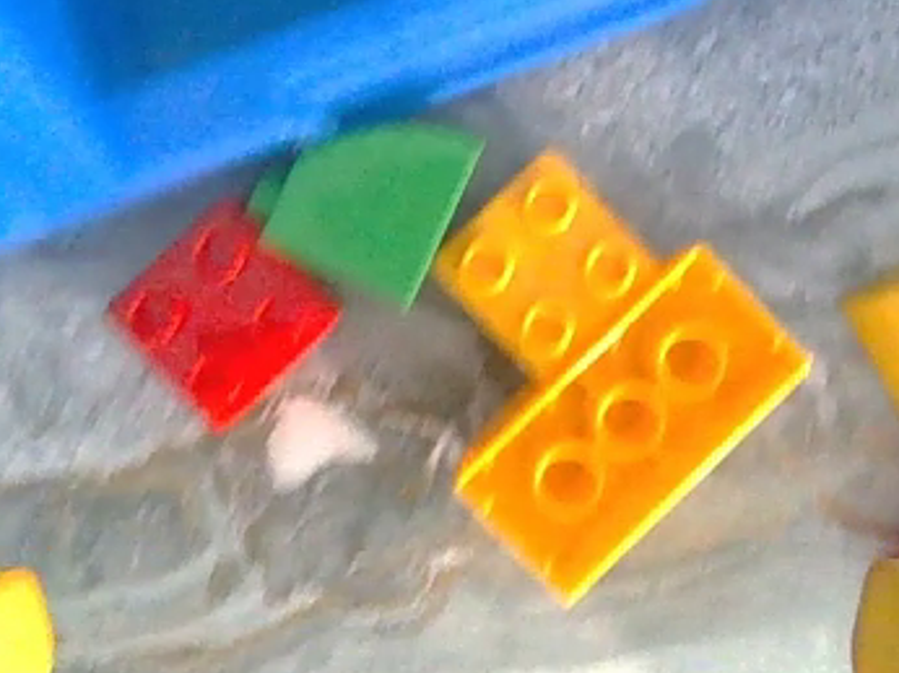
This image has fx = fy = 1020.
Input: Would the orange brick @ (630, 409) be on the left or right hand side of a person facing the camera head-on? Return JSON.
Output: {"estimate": "left"}
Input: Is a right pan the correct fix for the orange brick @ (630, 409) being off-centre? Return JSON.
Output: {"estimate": "yes"}
